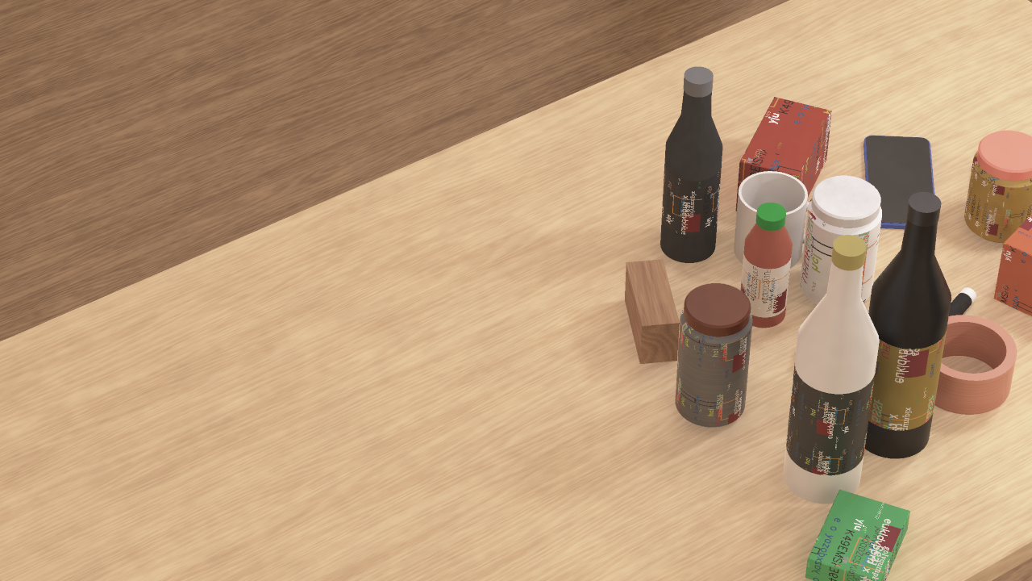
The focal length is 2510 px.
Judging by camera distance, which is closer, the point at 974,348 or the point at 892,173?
the point at 974,348

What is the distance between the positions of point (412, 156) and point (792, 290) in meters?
1.353

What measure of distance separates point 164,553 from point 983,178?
0.958 m

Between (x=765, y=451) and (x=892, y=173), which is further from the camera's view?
(x=892, y=173)

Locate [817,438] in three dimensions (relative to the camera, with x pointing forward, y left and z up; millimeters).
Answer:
(2386, -287, -141)

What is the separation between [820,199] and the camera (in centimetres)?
258.2

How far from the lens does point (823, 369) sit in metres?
2.327

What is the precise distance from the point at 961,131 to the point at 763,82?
9.35 inches

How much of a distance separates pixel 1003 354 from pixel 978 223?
21.8cm

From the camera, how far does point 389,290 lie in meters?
2.671

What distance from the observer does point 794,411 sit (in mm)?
2394

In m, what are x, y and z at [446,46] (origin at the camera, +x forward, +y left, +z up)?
(4.141, 0.115, 0.403)

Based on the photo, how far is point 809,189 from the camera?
9.127 ft

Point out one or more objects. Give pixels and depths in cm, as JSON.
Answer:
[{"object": "jar", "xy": [713, 355], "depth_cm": 244.5}, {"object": "bottle", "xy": [909, 336], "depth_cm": 237.7}]

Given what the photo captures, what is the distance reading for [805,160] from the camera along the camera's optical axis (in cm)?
272.0

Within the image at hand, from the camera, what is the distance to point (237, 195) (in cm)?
385.7

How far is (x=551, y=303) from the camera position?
8.713 feet
